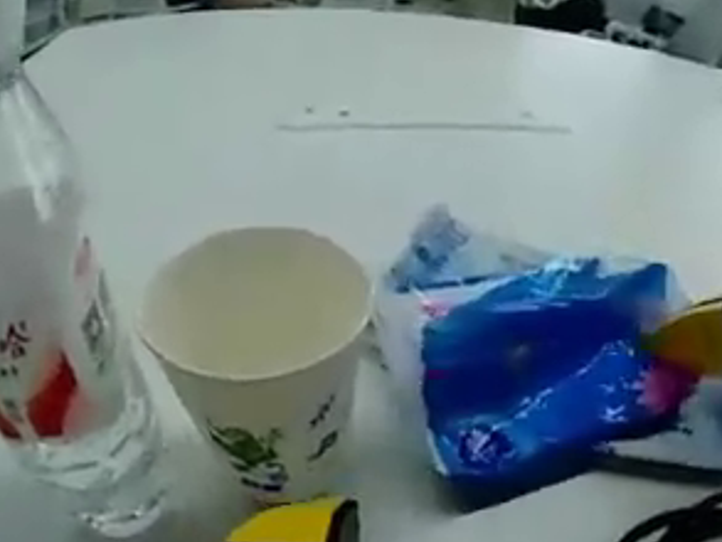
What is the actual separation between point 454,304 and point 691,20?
2.289 meters

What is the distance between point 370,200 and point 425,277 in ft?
0.349

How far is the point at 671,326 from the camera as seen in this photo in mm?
197

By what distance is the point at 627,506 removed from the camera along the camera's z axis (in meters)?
0.177

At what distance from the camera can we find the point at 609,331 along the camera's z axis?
212 mm

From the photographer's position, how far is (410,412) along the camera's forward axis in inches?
8.70

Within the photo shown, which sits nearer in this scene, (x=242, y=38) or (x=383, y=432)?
(x=383, y=432)

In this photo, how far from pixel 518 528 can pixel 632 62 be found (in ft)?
3.281

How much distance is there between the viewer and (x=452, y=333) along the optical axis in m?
0.196

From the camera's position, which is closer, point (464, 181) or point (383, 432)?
point (383, 432)

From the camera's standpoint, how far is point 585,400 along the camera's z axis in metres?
0.199

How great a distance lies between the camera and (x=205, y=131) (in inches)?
17.56

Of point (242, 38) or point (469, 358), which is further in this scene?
point (242, 38)

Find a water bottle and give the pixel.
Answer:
(16, 316)

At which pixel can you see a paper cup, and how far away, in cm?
(262, 346), 18.0 cm

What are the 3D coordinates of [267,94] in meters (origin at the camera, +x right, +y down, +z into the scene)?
(-0.110, -0.177, 0.525)

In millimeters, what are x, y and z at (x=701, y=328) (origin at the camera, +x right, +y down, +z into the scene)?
(141, 25, 185)

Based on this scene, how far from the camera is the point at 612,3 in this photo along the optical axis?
8.015 ft

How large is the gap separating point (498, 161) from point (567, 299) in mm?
249
